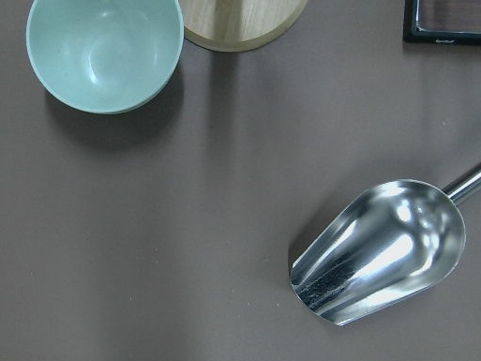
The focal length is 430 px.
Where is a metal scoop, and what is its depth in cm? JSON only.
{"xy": [397, 241], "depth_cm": 36.8}
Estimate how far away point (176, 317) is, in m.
0.41
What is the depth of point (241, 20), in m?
0.39
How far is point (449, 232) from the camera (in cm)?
35.1
